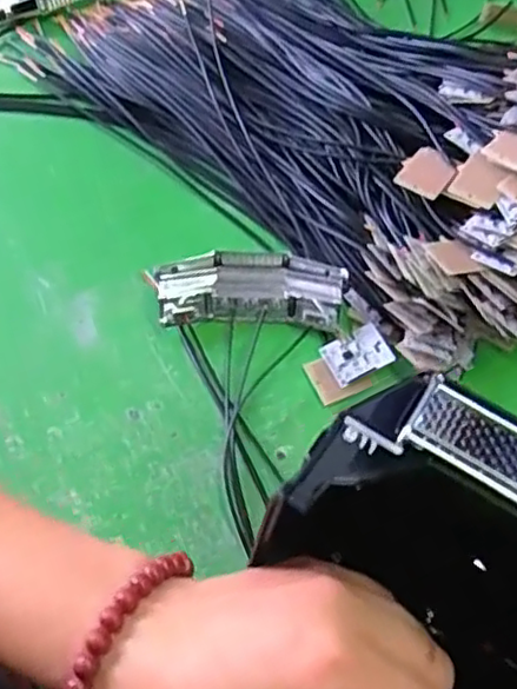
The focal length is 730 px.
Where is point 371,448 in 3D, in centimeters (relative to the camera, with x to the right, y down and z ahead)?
(3.8, 3.5, 24.9)

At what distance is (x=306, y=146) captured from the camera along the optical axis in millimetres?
424

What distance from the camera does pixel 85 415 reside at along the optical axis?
375 millimetres

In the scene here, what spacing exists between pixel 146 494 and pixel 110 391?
2.30 inches

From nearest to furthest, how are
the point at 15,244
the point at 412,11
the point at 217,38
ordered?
the point at 15,244 → the point at 217,38 → the point at 412,11

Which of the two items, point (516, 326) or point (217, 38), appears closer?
point (516, 326)

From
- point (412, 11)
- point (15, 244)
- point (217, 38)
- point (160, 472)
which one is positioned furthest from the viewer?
point (412, 11)

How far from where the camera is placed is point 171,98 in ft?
1.515

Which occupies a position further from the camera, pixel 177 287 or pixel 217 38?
pixel 217 38

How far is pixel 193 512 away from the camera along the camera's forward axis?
0.350m

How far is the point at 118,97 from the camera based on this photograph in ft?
1.562

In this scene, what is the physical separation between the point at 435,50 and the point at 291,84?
9.0 centimetres

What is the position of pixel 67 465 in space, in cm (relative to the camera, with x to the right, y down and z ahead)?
(-9.3, 5.9, 36.0)

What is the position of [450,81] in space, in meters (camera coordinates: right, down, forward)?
(0.111, -0.152, 0.418)

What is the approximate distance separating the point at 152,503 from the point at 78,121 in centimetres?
25.8

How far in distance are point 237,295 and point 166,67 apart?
0.593 feet

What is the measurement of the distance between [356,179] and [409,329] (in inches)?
3.81

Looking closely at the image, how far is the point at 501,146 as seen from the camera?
0.393m

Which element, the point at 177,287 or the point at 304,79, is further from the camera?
the point at 304,79

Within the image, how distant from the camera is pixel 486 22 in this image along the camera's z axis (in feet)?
1.628

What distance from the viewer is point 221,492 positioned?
0.355 metres

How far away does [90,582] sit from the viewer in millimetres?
264

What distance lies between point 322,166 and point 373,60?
0.301 feet
